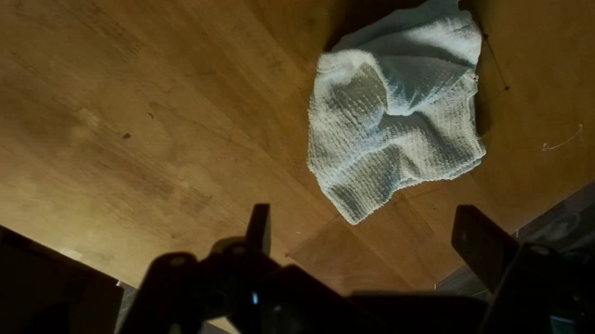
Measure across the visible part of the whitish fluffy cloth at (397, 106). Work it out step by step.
True span ≈ 16.6 cm
Edge pixels: (308, 148), (473, 72)
Span in pixels = √((473 - 308)² + (148 - 72)²) = 182 px
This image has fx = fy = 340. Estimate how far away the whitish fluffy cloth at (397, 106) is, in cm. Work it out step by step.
Distance = focal length · true span / span in pixels = 340 · 16.6 / 182 = 31.0 cm
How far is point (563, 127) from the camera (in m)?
0.404
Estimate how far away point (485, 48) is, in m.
0.329
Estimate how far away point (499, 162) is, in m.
0.413
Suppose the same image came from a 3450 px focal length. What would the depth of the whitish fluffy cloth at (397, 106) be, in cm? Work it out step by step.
Distance = focal length · true span / span in pixels = 3450 · 16.6 / 182 = 314.7 cm
